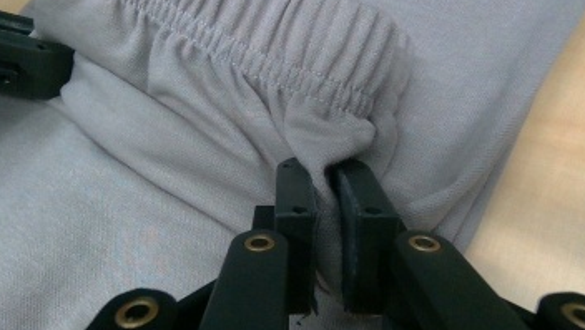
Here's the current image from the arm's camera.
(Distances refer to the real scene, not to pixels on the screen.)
Compute the norm of the vector from the spot at (188, 229) to the spot at (434, 150).
74 millimetres.

Depth to the spot at (434, 150), please.
104 millimetres.

Let me know the depth of the spot at (188, 229).
102 millimetres.

Distance of the spot at (526, 224) relative to the spot at (461, 302)?
64 millimetres.

